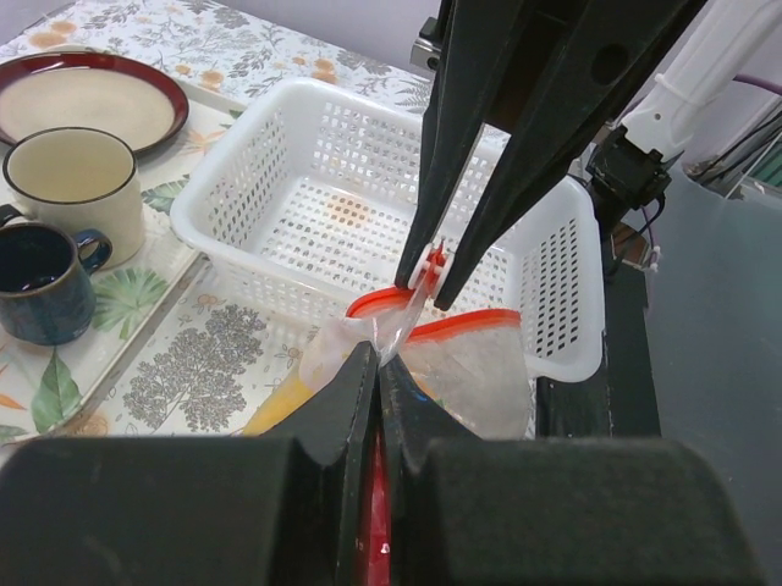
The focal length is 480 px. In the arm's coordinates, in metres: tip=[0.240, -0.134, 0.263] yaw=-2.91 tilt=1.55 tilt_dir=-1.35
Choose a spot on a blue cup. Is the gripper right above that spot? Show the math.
Blue cup: at (47, 298)
Going straight down, the gripper lands at: (300, 533)
Error right in the image ≈ -0.189 m
Error up in the image ≈ 0.118 m
Image right, in the arm's axes = (cos(yaw), sin(yaw)) = (cos(-2.91), sin(-2.91)) = (-0.973, -0.230)
Image up, in the arm's axes = (-sin(yaw), cos(yaw)) = (0.230, -0.973)
Move = error right * image right + error up * image up = -0.189 * (-0.973, -0.230) + 0.118 * (0.230, -0.973) = (0.211, -0.071) m
New position = tip + move = (0.240, -0.134) + (0.211, -0.071) = (0.451, -0.205) m
Length of the move = sqrt(0.211^2 + (-0.071)^2) = 0.223 m
Lined up (within 0.02 m)? 0.223 >= 0.02, so no
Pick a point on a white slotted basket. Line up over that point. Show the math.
White slotted basket: at (297, 206)
Going straight down, the gripper lands at: (300, 533)
Error right in the image ≈ -0.038 m
Error up in the image ≈ 0.331 m
Image right, in the arm's axes = (cos(yaw), sin(yaw)) = (cos(-2.91), sin(-2.91)) = (-0.973, -0.230)
Image up, in the arm's axes = (-sin(yaw), cos(yaw)) = (0.230, -0.973)
Move = error right * image right + error up * image up = -0.038 * (-0.973, -0.230) + 0.331 * (0.230, -0.973) = (0.113, -0.313) m
New position = tip + move = (0.240, -0.134) + (0.113, -0.313) = (0.353, -0.447) m
Length of the move = sqrt(0.113^2 + (-0.313)^2) = 0.333 m
Lined up already (within 0.02 m)? 0.333 >= 0.02, so no
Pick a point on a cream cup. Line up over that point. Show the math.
Cream cup: at (71, 177)
Going straight down, the gripper lands at: (300, 533)
Error right in the image ≈ -0.215 m
Error up in the image ≈ 0.233 m
Image right, in the arm's axes = (cos(yaw), sin(yaw)) = (cos(-2.91), sin(-2.91)) = (-0.973, -0.230)
Image up, in the arm's axes = (-sin(yaw), cos(yaw)) = (0.230, -0.973)
Move = error right * image right + error up * image up = -0.215 * (-0.973, -0.230) + 0.233 * (0.230, -0.973) = (0.263, -0.177) m
New position = tip + move = (0.240, -0.134) + (0.263, -0.177) = (0.503, -0.311) m
Length of the move = sqrt(0.263^2 + (-0.177)^2) = 0.317 m
Lined up already (within 0.02 m)? 0.317 >= 0.02, so no
